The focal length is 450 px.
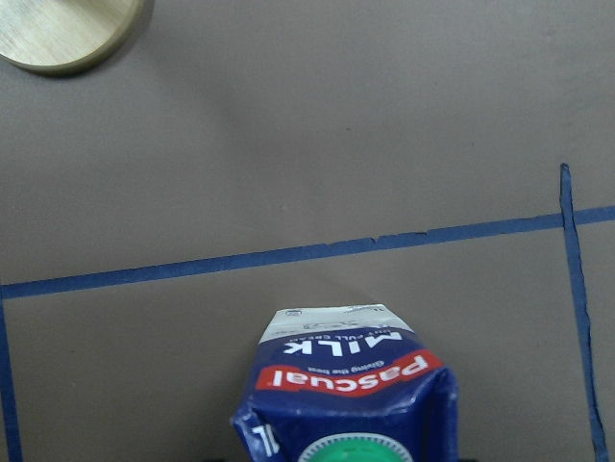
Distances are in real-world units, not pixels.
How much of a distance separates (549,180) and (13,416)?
405 millimetres

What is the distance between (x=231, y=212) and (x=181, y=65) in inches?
4.22

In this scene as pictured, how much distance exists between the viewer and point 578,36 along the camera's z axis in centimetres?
30.7

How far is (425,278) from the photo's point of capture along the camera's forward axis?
1.007ft

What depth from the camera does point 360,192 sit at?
1.011ft

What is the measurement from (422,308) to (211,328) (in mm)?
145

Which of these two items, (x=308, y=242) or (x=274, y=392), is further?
(x=308, y=242)

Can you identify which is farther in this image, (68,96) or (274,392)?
(68,96)

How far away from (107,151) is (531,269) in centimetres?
30.4

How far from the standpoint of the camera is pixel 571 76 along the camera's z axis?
1.008 ft

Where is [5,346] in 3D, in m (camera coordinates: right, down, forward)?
(-0.211, 0.079, 0.310)

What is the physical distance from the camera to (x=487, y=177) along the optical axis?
1.008ft

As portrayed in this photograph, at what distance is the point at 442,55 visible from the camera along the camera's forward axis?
0.31 meters

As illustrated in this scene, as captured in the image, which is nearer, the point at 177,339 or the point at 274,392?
the point at 274,392

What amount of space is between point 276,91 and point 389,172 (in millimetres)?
96

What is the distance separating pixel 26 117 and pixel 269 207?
0.594 ft

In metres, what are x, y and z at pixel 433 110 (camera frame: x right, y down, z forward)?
(0.087, -0.085, 0.308)

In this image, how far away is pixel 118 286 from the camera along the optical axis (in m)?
0.31

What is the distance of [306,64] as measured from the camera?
0.31 metres

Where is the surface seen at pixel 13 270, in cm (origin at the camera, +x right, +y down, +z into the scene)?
(-20.4, 2.6, 31.0)

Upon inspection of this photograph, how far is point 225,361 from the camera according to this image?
308 millimetres
